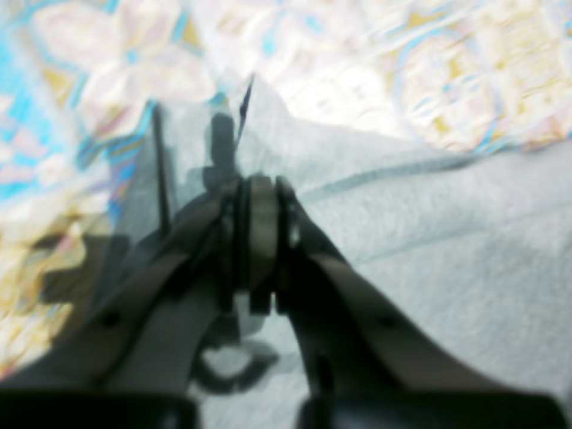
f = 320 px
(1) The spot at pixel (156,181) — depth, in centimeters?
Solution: 15.3 centimeters from the camera.
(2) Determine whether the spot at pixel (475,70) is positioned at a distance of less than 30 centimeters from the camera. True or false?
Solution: true
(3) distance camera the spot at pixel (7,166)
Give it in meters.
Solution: It's 0.131 meters away.
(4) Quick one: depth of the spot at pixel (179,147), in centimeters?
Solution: Looks like 15.6 centimeters.
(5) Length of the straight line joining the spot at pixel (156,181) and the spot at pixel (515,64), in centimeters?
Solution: Best guess: 26.3 centimeters.
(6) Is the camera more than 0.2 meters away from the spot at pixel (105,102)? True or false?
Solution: false
